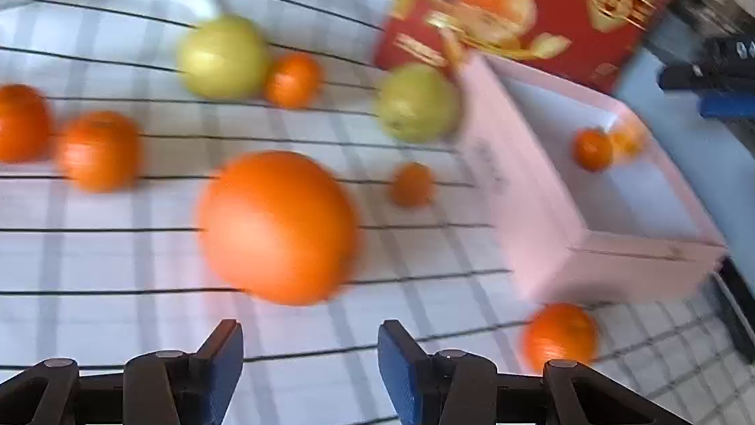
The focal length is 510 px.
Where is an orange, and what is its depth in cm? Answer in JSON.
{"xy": [278, 225], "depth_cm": 20.1}
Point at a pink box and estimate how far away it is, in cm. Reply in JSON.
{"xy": [609, 240], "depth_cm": 25.5}
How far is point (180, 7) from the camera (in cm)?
33.9
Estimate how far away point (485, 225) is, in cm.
33.0
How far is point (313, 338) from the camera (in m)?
0.23
